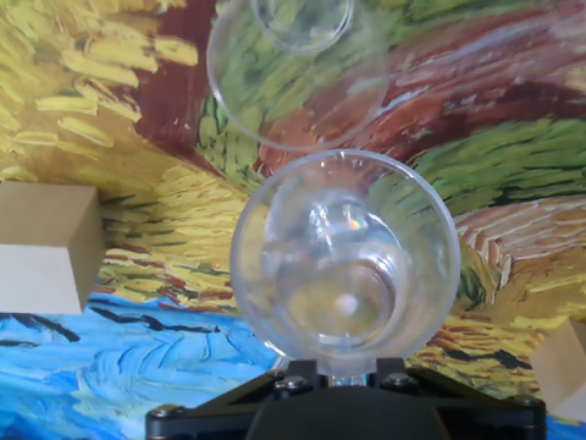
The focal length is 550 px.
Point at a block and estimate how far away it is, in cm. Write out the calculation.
Position in the image: (33, 248)
Endpoints: (31, 312), (35, 183)
Size in the image = √((35 − 31)² + (312 − 183)²) = 129 px
Physical size ≈ 8.1 cm
Depth = focal length × physical size ÷ size in the image = 550 × 8.1 ÷ 129 = 34.5 cm
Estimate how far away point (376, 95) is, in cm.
33.9
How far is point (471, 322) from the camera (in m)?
0.482
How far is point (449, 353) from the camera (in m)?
0.507
